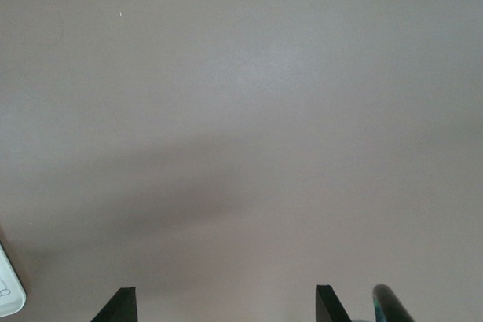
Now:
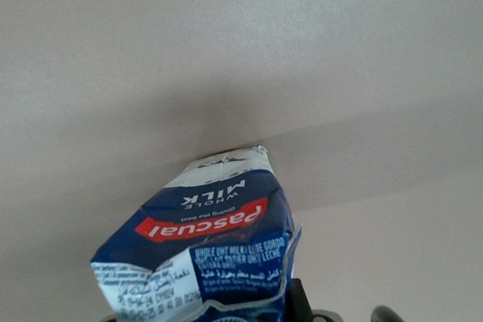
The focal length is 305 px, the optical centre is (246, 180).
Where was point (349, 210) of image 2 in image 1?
[325, 190]
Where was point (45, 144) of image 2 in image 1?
[165, 149]
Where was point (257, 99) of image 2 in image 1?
[278, 129]
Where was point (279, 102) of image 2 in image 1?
[289, 131]
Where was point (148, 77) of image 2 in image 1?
[225, 117]
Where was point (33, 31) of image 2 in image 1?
[172, 93]
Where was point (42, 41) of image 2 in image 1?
[175, 98]
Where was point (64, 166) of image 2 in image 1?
[173, 161]
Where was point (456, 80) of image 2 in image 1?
[374, 123]
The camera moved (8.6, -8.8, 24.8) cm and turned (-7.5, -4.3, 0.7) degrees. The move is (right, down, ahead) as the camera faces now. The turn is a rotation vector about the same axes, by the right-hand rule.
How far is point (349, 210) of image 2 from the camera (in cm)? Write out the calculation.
Match in image 1: (325, 190)
Lens distortion: small
Corrected for the turn = (325, 190) rotated by (7.5, 4.3, -0.7) degrees = (350, 149)
Shift in y = 149 - 210 = -61 px
Pixels from centre = 149 - 180 = -31 px
Depth = (focal length * move down - pixels from centre * move ahead) / shift = (305 * (-8.8) - (-31) * 24.8) / (-61) = (-2684 - (-768.8)) / (-61) = -1915.2 / (-61) = 31.4 cm
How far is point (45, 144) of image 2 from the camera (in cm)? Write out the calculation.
Match in image 1: (165, 149)
Lens distortion: small
Corrected for the turn = (165, 149) rotated by (7.5, 4.3, -0.7) degrees = (187, 110)
Shift in x = 187 - 45 = 142 px
Pixels from centre = 187 - 246 = -59 px
Depth = (focal length * move right - pixels from centre * move ahead) / shift = (305 * 8.6 - (-59) * 24.8) / 142 = (2623 - (-1463.2)) / 142 = 4086.2 / 142 = 28.8 cm
